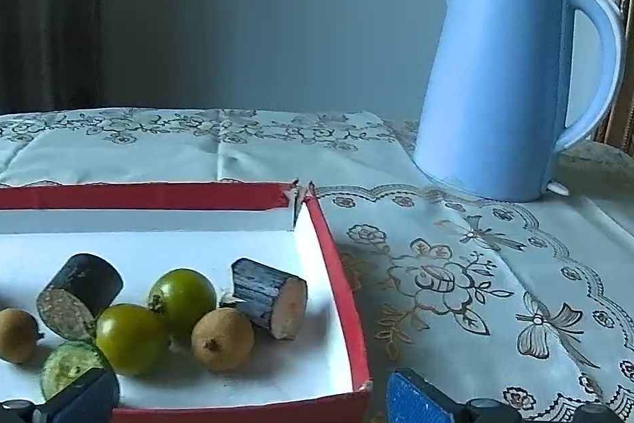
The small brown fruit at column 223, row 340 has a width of 2.9 centimeters.
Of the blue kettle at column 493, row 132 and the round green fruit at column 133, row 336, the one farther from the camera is the blue kettle.
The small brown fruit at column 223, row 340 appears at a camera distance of 22.4 centimeters.
